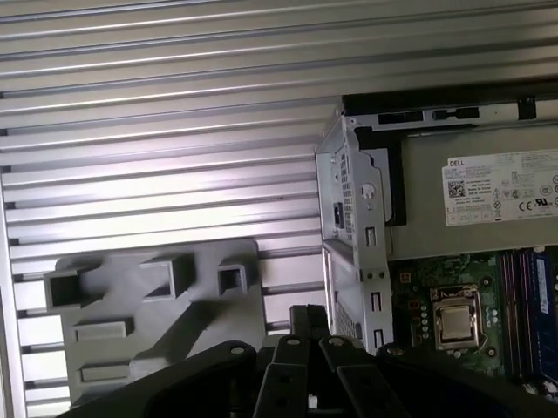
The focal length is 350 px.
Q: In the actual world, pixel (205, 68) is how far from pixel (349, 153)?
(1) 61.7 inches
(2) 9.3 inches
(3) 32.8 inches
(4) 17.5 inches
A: 2
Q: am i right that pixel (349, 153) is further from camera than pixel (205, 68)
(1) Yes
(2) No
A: 2
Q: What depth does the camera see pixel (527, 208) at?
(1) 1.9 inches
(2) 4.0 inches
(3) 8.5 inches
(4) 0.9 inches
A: 3
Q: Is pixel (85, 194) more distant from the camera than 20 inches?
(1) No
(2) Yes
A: 1
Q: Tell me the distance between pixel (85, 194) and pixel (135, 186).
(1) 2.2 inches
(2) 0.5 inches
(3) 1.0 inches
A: 1
